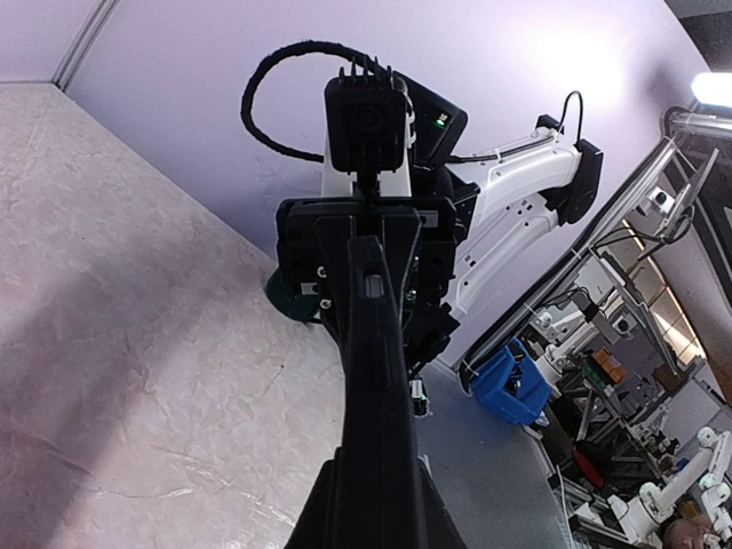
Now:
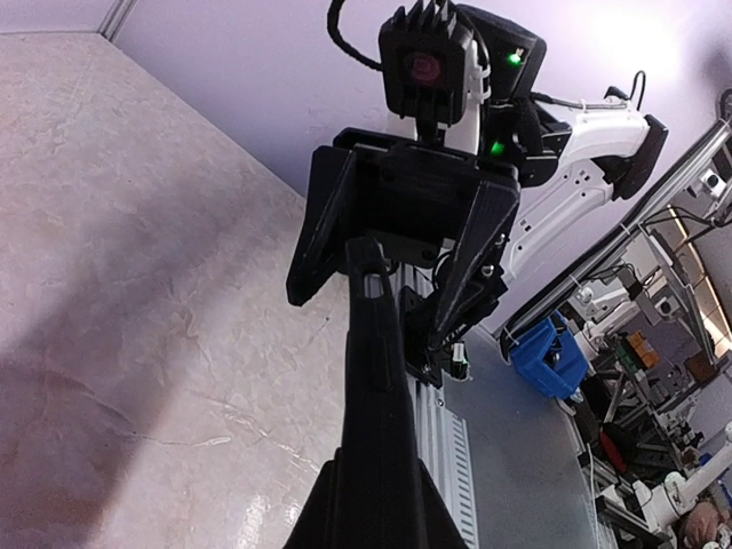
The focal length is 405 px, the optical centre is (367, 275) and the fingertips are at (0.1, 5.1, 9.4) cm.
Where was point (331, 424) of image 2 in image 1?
[291, 470]
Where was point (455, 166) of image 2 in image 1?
[394, 211]
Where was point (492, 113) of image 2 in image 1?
[414, 173]
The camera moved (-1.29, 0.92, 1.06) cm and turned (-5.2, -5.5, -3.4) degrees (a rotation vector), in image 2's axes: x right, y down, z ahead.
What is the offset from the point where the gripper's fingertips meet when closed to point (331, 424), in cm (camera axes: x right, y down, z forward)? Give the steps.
Match in image 1: (291, 470)
Lens distortion: too large to triangulate
Depth ≈ 33.6 cm
Right of the camera ≈ -3.2 cm
Down from the camera ≈ 13.1 cm
Offset = (right, down, depth) - fingertips = (-3.2, 13.1, 33.6) - (0.1, 5.1, 9.4) = (-3.3, 8.0, 24.2) cm
Between the fingers? no
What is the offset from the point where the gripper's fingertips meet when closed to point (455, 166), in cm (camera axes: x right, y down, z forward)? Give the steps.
Match in image 1: (394, 211)
Lens distortion: too large to triangulate
Depth ≈ 18.9 cm
Right of the camera ≈ 4.3 cm
Down from the camera ≈ -5.3 cm
Offset = (right, down, depth) - fingertips = (4.3, -5.3, 18.9) - (0.1, 5.1, 9.4) = (4.2, -10.4, 9.5) cm
Between the fingers? no
